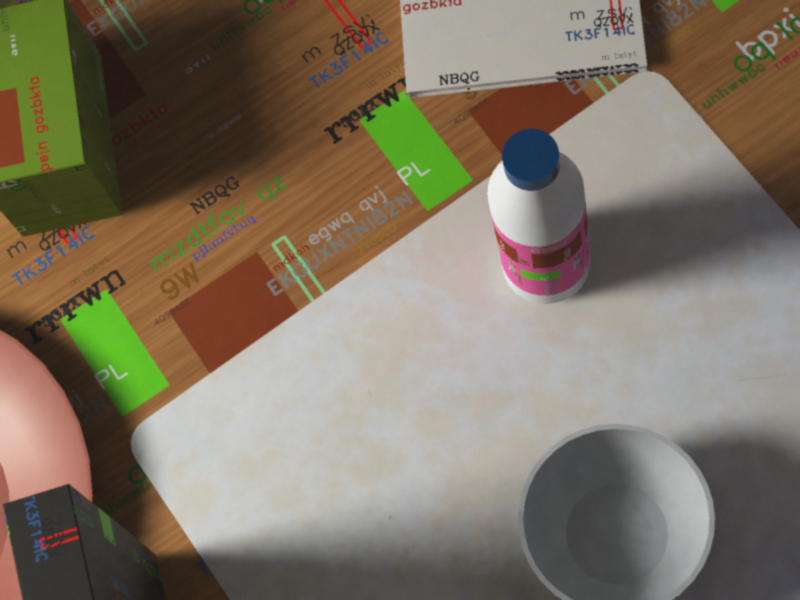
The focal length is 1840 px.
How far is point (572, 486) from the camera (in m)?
1.049
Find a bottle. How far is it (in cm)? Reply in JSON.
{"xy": [540, 218], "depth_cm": 98.5}
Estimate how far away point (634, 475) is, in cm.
104.8
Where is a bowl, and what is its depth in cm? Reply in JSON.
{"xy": [616, 516], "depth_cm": 104.7}
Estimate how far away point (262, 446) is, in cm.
109.2
